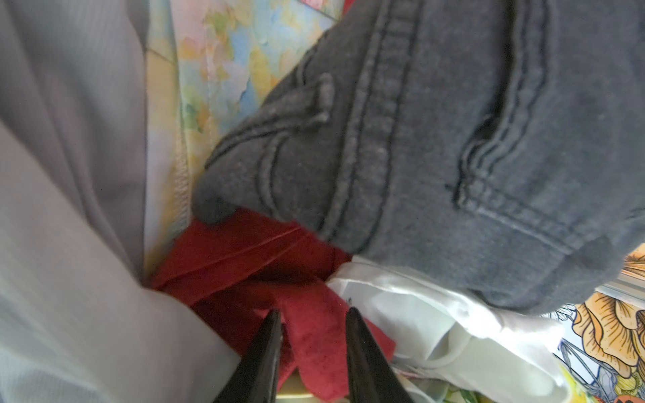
If each half of the frame held a separate inventory, which half's inventory, left or right, would be missing the grey garment at column 467, row 167?
Answer:
Left.
If this picture were projected onto a translucent screen, which side would the grey garment at column 467, row 167 be on for someone watching from behind it: right or left?
Answer:
Left.
